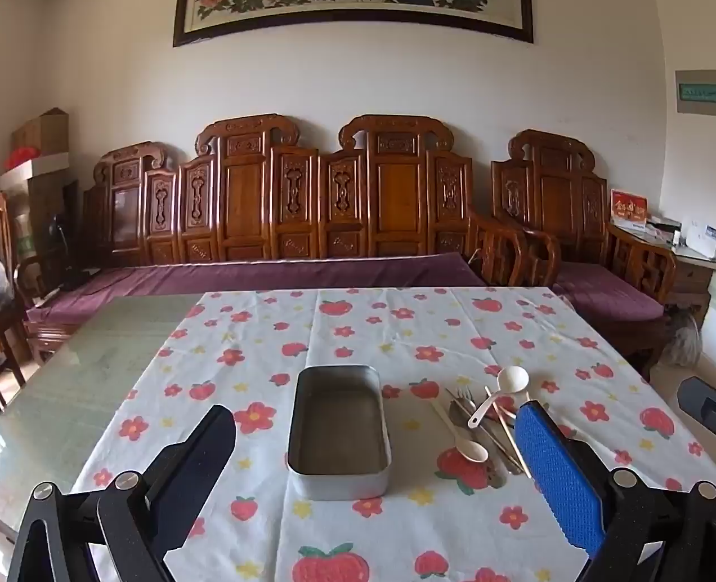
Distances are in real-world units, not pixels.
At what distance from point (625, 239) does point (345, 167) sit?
140.7cm

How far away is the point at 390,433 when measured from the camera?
46.4 cm

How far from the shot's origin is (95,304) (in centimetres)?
112.0

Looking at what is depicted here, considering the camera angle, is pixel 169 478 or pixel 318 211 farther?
pixel 318 211

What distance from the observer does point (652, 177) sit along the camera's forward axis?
1.467 metres

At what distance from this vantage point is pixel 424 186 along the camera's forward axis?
1.496 meters

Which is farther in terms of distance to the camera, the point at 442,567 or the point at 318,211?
the point at 318,211

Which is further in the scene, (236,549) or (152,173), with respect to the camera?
(152,173)

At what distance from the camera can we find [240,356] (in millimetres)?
644

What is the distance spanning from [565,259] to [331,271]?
45.87 inches

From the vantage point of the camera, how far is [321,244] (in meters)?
1.544

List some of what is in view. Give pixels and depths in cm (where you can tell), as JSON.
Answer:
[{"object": "strawberry-print tablecloth", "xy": [376, 563], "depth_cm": 28.1}, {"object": "small cream spoon", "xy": [471, 450], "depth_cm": 41.9}, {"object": "empty rectangular metal tin", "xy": [339, 433], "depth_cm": 46.4}, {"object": "glass-topped table", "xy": [66, 388]}, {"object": "carved wooden sofa", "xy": [320, 208], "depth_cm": 151.8}, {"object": "cream ladle-like spoon", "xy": [511, 382], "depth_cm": 54.3}]

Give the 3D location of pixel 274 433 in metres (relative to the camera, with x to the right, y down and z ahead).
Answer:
(-0.123, 0.205, 0.463)

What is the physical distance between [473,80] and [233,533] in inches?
71.19

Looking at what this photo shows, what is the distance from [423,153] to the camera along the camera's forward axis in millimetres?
1467

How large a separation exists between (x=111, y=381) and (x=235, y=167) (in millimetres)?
1203

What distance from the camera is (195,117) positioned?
1436 mm

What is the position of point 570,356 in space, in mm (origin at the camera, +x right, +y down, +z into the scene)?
(442, 132, 616)
